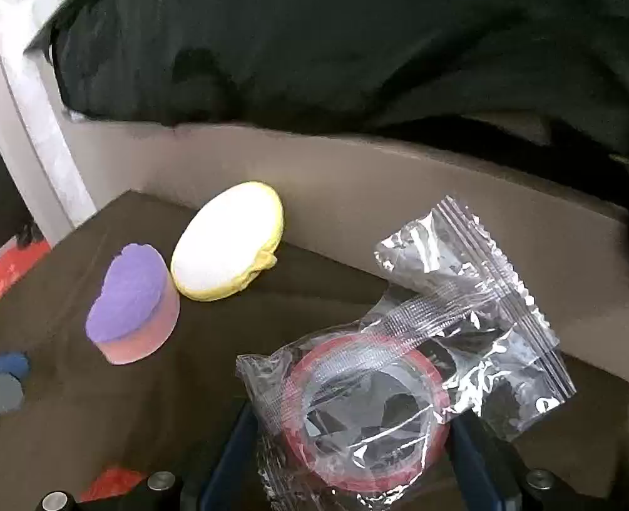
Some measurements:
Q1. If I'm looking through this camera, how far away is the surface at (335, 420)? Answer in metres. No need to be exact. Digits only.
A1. 0.10

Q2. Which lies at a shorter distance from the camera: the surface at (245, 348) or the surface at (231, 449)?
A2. surface at (231, 449)

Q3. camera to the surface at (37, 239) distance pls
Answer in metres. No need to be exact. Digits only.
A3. 1.59

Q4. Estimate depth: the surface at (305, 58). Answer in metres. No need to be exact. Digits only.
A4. 0.20

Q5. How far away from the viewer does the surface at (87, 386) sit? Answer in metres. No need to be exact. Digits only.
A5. 0.24

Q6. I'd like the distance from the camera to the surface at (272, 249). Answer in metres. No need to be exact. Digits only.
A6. 0.28

